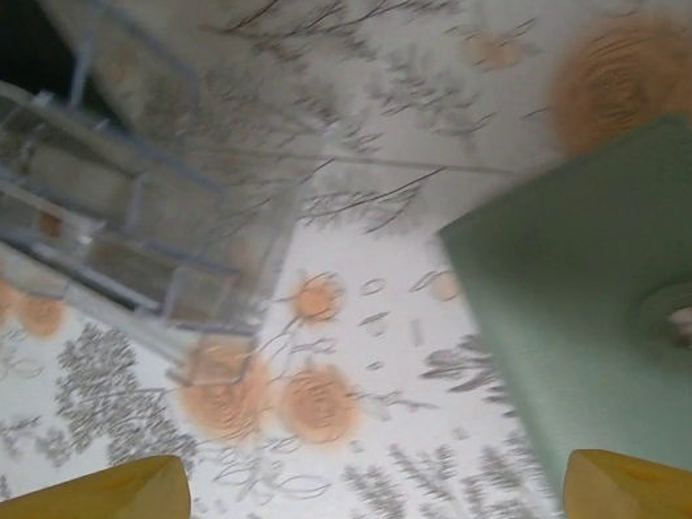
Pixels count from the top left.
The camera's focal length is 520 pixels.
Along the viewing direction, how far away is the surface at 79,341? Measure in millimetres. 234 mm
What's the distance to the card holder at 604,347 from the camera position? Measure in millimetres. 143 mm
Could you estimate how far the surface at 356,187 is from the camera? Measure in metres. 0.182 m
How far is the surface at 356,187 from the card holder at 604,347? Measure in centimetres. 9.5 cm
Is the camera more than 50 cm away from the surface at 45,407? nope
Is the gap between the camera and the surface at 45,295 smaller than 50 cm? yep
